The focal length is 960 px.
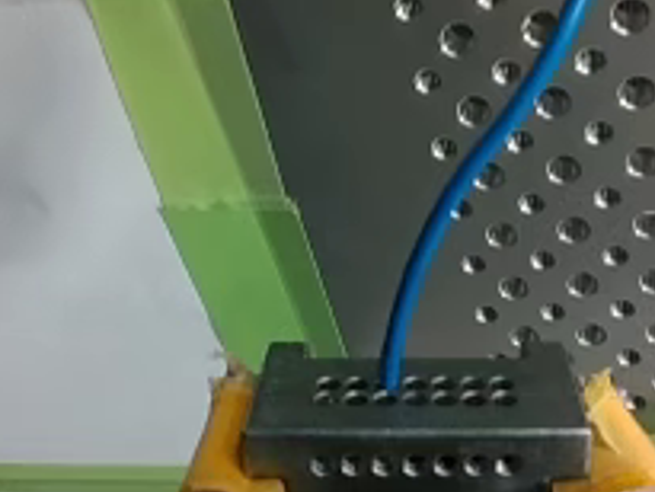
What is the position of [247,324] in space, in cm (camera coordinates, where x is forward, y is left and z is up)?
(32.0, 2.6, -2.6)

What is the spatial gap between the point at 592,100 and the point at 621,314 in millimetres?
74

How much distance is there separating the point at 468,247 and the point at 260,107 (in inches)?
2.79

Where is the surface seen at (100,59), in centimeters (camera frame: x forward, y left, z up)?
(26.8, 6.1, 5.1)

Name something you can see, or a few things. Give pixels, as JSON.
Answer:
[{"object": "blue cable", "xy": [407, 301]}]

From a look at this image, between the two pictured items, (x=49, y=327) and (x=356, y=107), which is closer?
(x=356, y=107)

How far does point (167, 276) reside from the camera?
31.7 centimetres

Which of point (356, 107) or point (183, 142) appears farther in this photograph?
point (183, 142)

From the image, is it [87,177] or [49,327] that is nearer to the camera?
[87,177]

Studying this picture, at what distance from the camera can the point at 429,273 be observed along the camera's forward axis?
0.935 feet

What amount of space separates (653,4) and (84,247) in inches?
7.57

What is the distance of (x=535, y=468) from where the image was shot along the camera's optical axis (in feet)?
0.34

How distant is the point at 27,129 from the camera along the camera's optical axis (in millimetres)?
293

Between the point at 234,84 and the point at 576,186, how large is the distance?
0.10 meters

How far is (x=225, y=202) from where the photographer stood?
0.29 meters

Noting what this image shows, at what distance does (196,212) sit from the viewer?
294 mm

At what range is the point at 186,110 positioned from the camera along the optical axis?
27.0 centimetres

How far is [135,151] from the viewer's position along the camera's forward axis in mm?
286
